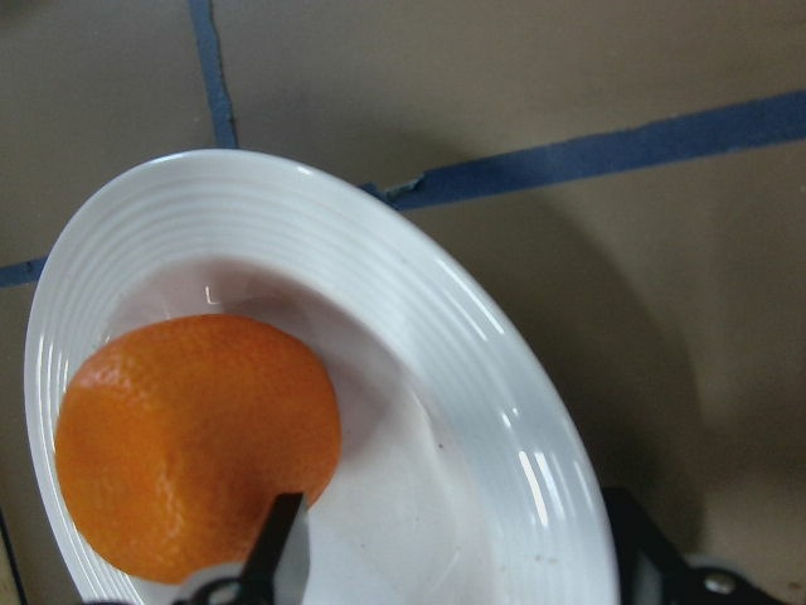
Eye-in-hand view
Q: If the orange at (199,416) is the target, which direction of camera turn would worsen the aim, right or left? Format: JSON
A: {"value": "right"}
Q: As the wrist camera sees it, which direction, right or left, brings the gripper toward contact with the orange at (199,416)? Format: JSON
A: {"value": "left"}
